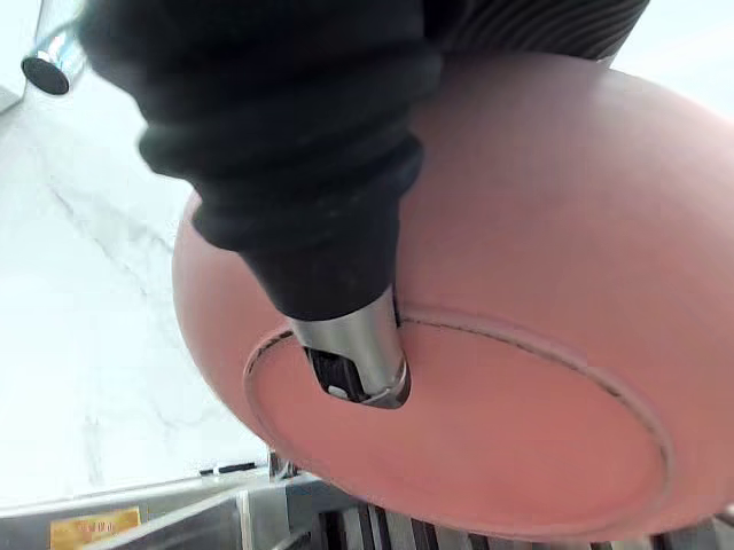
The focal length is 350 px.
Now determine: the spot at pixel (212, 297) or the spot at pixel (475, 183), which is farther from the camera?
spot at pixel (212, 297)
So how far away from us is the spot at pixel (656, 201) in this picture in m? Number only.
0.077
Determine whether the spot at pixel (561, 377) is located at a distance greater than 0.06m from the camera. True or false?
True.
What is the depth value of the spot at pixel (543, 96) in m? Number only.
0.079
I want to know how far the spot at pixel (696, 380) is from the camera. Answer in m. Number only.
0.080
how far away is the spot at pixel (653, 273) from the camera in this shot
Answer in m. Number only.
0.078
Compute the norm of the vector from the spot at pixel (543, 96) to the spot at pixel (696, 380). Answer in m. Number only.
0.075
